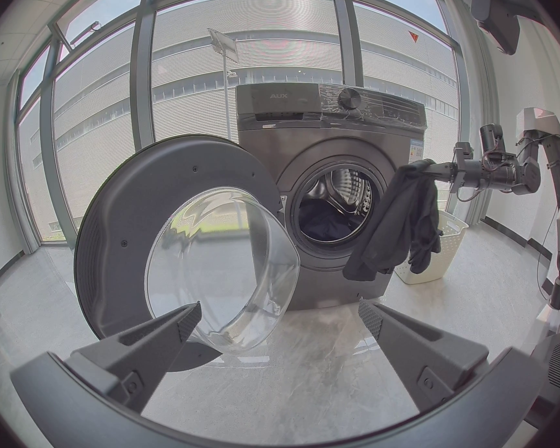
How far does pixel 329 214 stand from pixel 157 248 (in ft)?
2.284

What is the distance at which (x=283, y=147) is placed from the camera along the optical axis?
413 millimetres

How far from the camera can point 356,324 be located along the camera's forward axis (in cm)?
61.7

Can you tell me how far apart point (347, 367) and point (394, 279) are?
1.905ft

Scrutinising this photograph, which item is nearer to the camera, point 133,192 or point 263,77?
point 133,192

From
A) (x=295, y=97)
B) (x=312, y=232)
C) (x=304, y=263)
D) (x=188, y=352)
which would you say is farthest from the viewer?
(x=312, y=232)

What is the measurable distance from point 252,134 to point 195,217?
0.285 meters

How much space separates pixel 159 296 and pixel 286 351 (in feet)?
1.810

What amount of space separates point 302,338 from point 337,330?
5.71 inches

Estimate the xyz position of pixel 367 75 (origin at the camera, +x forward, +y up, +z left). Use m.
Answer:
(0.884, 1.075, -0.647)

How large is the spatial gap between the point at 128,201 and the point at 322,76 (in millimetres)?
1309

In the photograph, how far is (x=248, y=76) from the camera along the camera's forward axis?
874mm

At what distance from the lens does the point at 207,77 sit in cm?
86.9

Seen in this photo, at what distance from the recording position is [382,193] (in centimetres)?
48.5

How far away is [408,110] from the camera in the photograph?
0.367 metres

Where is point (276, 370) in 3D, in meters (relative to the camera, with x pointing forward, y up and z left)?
(0.472, -0.509, 0.010)

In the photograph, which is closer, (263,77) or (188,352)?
(188,352)

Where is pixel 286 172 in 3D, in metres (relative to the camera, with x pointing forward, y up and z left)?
(0.449, 0.141, -0.018)

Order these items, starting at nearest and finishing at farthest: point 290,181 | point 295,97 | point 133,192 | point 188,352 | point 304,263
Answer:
point 133,192 → point 188,352 → point 295,97 → point 290,181 → point 304,263

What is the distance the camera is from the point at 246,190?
31.1 cm

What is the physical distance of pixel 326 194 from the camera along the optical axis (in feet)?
2.564

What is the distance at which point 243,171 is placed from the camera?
0.947ft

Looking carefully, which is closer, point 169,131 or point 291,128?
point 291,128
